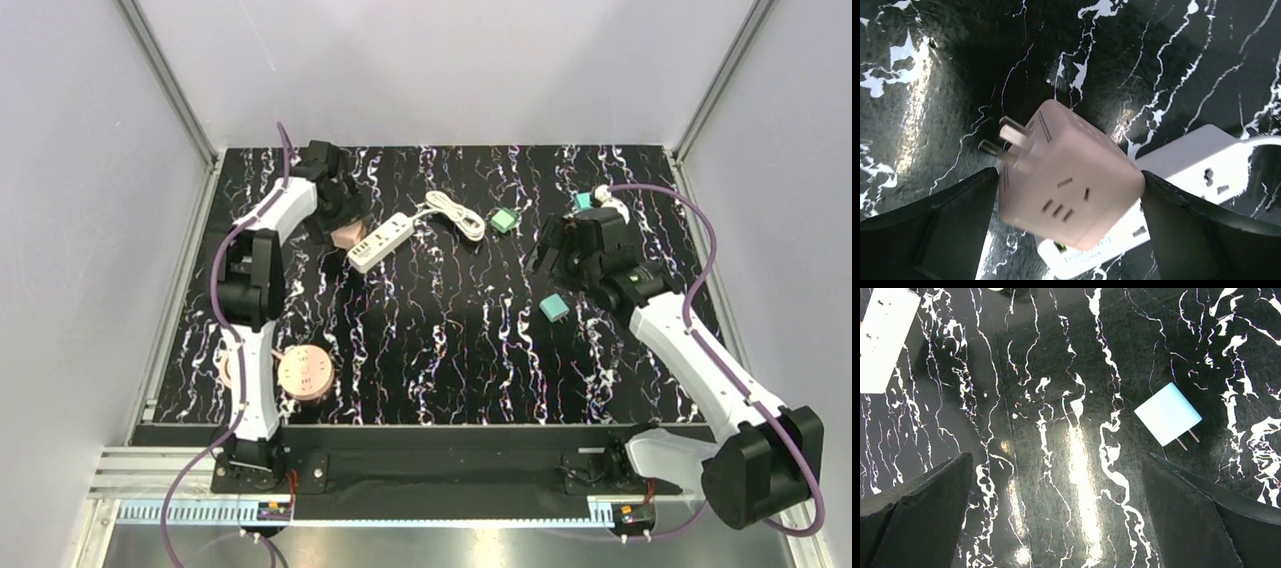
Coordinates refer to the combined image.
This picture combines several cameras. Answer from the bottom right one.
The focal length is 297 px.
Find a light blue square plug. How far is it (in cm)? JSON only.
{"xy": [1168, 413], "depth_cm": 25.8}
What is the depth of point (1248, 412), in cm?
25.7
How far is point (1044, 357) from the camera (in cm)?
33.0
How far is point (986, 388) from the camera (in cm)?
36.6
